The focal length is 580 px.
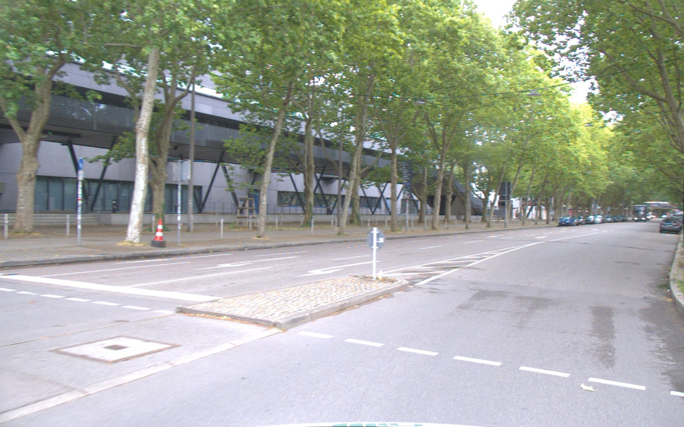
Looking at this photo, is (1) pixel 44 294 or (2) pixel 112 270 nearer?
(1) pixel 44 294

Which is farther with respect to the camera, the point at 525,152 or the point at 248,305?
the point at 525,152

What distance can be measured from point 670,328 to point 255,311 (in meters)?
5.85

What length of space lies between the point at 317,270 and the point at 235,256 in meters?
5.67

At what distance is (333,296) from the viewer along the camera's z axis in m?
9.40

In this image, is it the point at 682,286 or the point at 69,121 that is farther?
the point at 69,121

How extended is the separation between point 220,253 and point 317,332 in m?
14.8

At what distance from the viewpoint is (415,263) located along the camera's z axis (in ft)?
55.0

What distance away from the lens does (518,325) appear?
806 cm

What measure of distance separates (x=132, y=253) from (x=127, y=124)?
19.7 m

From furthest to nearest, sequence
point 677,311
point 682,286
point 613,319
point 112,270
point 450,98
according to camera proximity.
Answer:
point 450,98 > point 112,270 > point 682,286 > point 677,311 > point 613,319

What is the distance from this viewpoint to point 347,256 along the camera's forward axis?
19.6 metres

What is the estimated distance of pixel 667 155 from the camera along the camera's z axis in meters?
54.4

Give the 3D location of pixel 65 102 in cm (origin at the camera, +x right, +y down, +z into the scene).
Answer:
(-1591, -579, 3239)

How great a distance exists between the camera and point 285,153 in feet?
140

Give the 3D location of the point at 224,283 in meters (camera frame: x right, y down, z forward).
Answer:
(-2.53, 1.43, 11.81)

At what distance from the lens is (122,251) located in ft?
63.1

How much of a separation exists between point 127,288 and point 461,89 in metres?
30.0

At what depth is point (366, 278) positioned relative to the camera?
11766 mm

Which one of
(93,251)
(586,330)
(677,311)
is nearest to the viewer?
(586,330)

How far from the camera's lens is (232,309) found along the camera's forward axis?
8026mm

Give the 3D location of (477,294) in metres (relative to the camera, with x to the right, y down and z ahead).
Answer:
(2.48, 1.54, 11.02)

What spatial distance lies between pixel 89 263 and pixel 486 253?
13.1 metres
